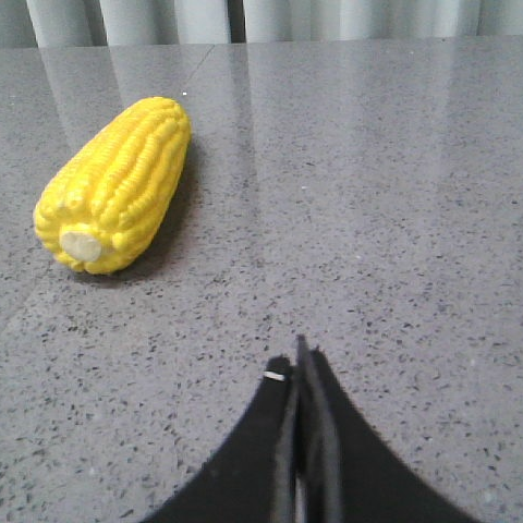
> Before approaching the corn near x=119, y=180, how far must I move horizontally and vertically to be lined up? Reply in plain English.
The alignment correction needed for the corn near x=119, y=180 in the gripper frame is 7.9 cm left and 1.6 cm up.
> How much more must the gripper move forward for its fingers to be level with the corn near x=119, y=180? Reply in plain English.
The approach-axis offset between the TCP and the corn near x=119, y=180 is 13.5 cm.
